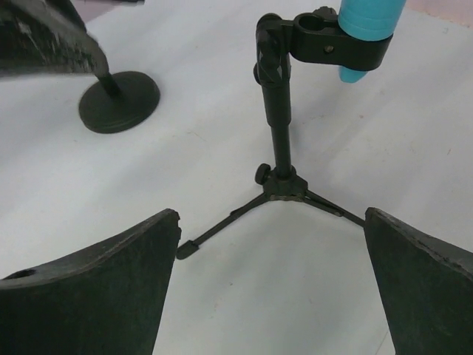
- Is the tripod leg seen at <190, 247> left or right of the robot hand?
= left
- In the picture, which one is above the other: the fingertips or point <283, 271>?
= the fingertips
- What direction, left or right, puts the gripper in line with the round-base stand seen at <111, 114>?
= left
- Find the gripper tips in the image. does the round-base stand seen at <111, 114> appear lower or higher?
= higher
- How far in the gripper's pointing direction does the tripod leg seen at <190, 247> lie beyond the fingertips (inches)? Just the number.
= 2.4
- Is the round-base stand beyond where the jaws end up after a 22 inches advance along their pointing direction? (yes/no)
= no
